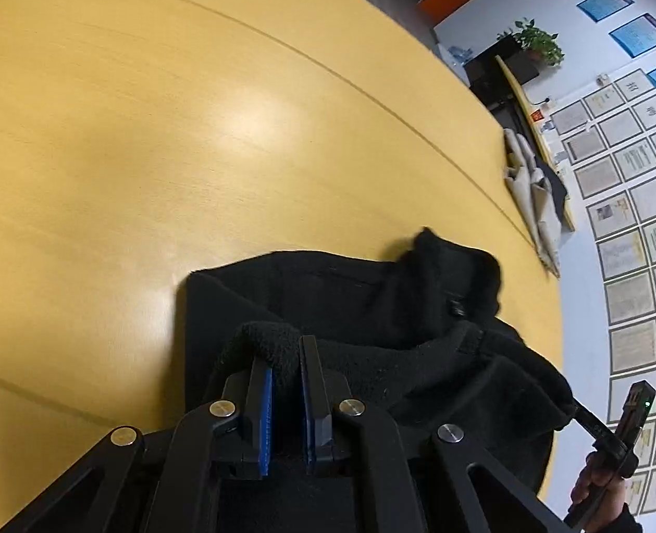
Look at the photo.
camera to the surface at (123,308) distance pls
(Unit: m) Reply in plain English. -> The surface at (123,308) sits 0.159 m from the camera.
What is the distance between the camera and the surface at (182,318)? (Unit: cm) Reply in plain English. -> From the lens, the surface at (182,318) is about 18.0 cm away.
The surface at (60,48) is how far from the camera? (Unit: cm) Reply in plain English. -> From the lens, the surface at (60,48) is about 15.4 cm away.
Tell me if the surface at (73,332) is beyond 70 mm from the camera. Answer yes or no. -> Yes.
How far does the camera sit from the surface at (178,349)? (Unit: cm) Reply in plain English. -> The surface at (178,349) appears at a camera distance of 17.3 cm.
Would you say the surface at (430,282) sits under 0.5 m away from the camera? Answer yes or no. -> Yes.
